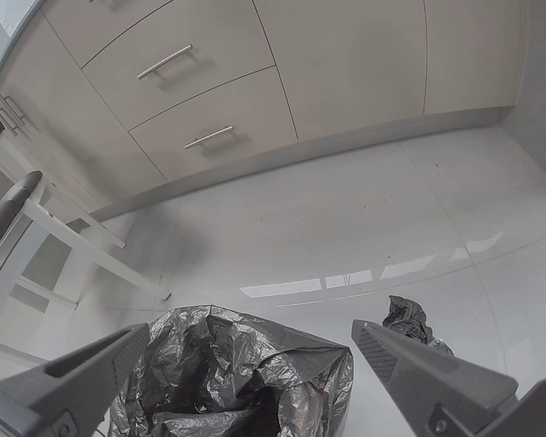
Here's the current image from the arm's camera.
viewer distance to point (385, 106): 502 mm
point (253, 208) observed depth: 644 mm
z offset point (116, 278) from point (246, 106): 130 mm
